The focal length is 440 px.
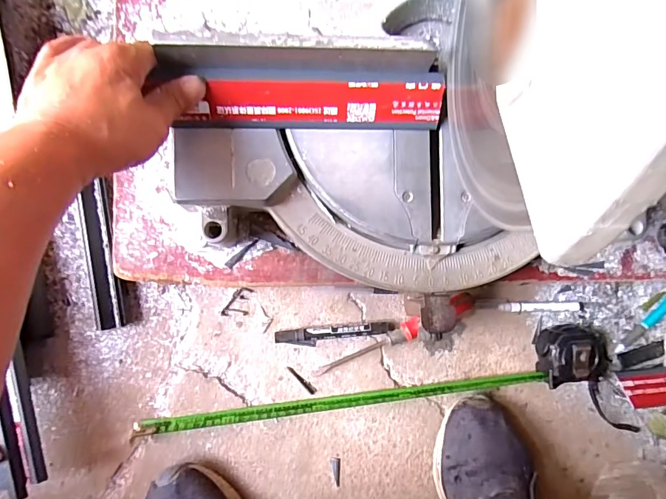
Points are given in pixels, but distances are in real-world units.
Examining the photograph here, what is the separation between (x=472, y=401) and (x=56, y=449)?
18.13 inches

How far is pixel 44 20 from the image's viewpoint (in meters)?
0.468

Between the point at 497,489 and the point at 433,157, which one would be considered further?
the point at 497,489

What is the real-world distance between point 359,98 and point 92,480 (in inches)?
19.12

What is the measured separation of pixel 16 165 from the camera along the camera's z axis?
9.59 inches

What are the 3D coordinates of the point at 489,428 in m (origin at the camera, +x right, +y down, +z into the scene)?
(0.174, 0.199, 0.485)

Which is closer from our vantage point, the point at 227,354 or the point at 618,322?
the point at 227,354

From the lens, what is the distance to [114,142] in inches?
11.71

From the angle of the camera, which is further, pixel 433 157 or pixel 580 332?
pixel 580 332

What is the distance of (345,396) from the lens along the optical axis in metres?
0.500

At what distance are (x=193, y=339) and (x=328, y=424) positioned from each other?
0.599ft

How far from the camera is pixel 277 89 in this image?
0.368 meters

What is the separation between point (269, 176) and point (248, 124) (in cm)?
4.9

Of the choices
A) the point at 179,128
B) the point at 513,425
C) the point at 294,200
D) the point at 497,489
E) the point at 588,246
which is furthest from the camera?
the point at 513,425

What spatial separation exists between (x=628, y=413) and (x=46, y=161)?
0.654 meters

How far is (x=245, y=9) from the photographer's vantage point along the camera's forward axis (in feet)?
1.535

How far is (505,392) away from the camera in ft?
1.731

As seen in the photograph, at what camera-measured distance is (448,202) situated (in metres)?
0.409

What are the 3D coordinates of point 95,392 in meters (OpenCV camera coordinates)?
(-0.258, 0.155, 0.474)

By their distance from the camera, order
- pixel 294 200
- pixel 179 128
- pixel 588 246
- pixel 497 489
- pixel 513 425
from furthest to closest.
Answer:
pixel 513 425 > pixel 497 489 > pixel 294 200 > pixel 179 128 > pixel 588 246

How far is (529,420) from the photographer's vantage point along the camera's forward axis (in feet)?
1.729

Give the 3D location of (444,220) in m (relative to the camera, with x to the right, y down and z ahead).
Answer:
(0.104, -0.027, 0.407)

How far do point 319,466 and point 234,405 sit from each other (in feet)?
0.395
